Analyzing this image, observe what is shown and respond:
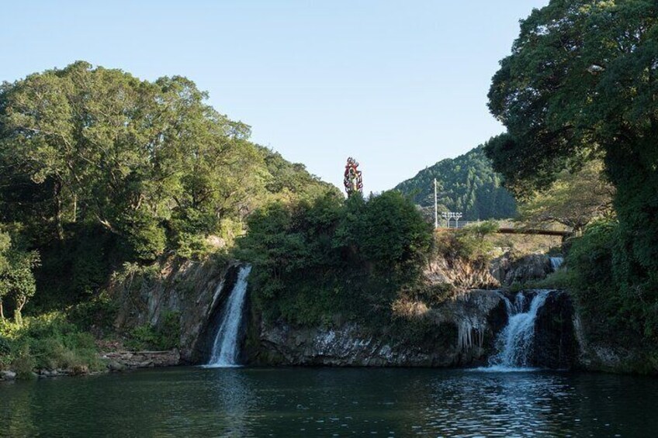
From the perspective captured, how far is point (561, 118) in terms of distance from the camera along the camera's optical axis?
81.5ft

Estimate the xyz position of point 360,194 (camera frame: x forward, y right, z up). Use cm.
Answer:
(3844, 185, 146)

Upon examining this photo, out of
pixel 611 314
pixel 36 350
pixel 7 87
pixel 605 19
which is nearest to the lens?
pixel 605 19

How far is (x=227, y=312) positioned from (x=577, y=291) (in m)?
20.8

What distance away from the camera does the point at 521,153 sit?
102 feet

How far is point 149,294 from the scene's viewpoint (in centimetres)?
4450

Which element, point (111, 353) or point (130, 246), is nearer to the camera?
point (111, 353)

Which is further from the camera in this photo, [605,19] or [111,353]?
[111,353]

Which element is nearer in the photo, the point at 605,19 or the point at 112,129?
the point at 605,19

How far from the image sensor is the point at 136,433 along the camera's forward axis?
699 inches

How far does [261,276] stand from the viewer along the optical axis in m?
38.0

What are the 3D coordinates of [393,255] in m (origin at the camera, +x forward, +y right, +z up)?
(35.19, 3.45, -1.97)

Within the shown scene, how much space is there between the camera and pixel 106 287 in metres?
47.8

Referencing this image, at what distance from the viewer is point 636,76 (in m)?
22.1

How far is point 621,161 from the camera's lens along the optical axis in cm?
2753

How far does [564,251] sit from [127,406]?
32.6 m

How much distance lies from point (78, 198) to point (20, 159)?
499cm

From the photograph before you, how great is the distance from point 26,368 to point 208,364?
10.3 metres

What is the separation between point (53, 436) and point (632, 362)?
2250 centimetres

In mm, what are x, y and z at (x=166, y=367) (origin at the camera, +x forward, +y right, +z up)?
(38562, -9613, -8764)

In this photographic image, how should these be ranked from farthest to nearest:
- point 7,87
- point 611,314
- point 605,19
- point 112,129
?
point 7,87, point 112,129, point 611,314, point 605,19

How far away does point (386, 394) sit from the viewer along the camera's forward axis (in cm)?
2369

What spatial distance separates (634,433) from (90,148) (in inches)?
1554
